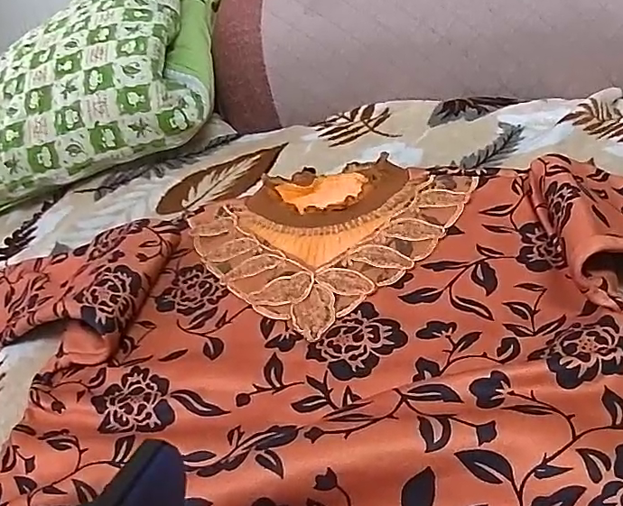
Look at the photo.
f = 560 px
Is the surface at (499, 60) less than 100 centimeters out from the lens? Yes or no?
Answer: Yes
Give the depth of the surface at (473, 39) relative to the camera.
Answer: Around 67.6 centimeters
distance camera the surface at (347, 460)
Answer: Around 28.1 centimeters
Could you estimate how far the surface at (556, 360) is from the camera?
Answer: Around 31.8 centimeters
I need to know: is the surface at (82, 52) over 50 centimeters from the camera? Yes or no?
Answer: Yes
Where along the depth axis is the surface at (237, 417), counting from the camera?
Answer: Around 37.8 centimeters
